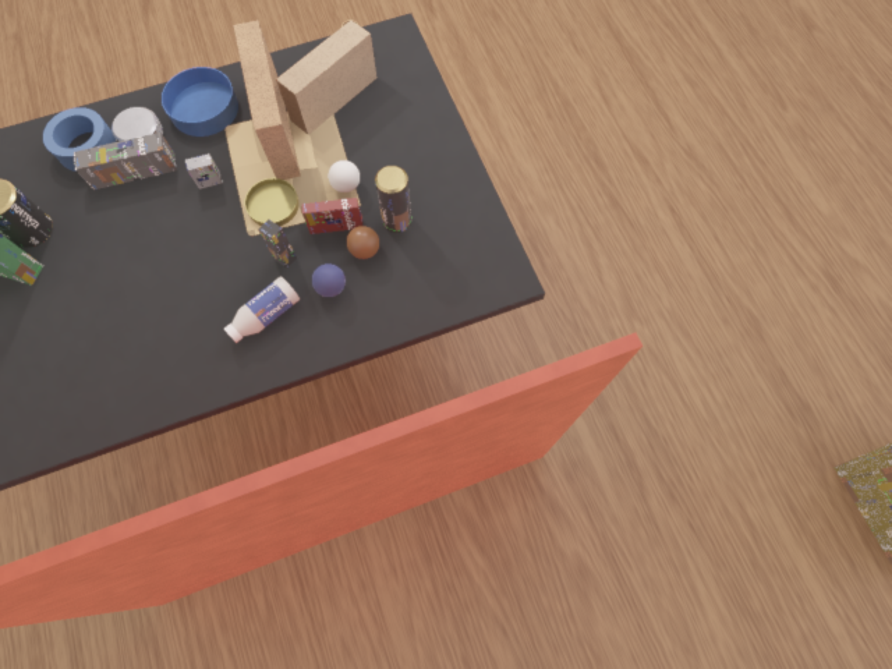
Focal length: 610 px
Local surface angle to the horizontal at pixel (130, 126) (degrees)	0
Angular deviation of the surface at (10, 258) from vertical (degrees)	0
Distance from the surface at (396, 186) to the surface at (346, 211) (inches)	5
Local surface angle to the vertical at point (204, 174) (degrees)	1
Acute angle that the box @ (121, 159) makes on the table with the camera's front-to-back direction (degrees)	74
